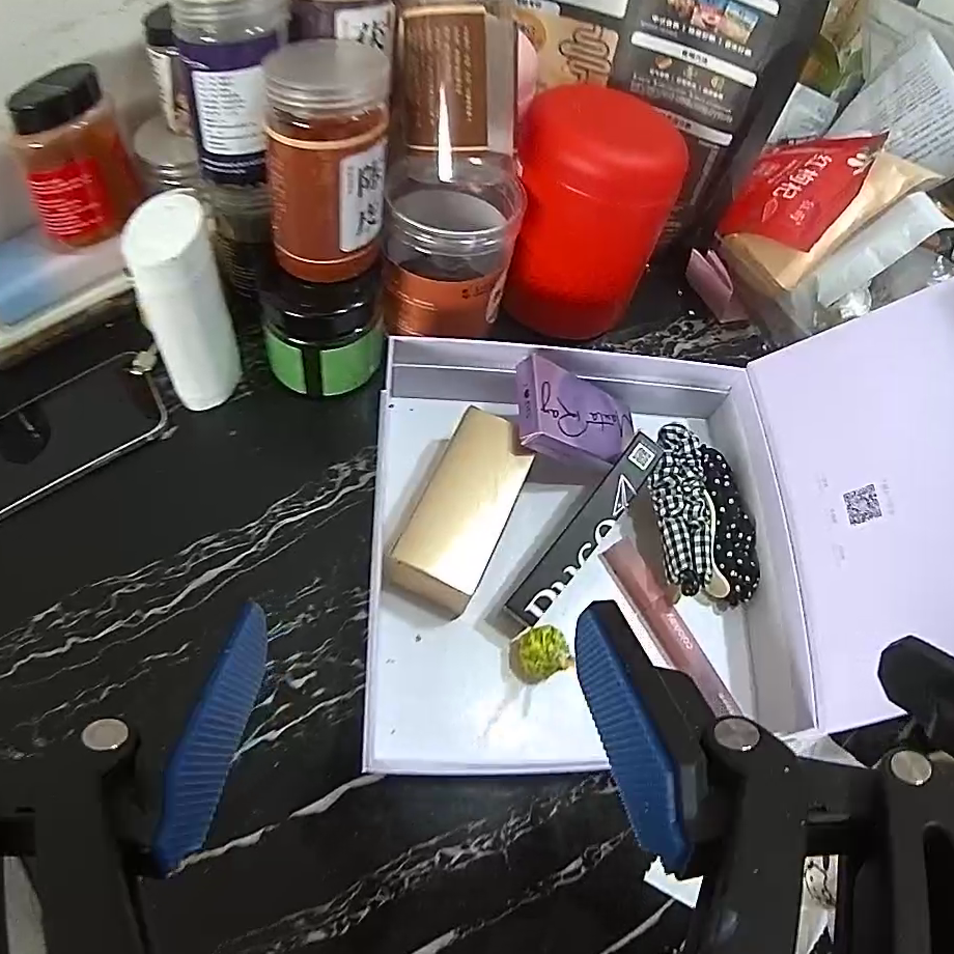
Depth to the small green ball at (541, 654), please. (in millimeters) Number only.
295

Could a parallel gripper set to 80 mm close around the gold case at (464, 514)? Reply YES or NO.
YES.

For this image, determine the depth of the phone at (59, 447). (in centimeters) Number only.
35.6

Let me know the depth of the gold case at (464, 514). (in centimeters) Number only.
31.2

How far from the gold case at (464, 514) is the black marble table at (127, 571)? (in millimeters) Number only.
190

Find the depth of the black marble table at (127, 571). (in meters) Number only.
0.327

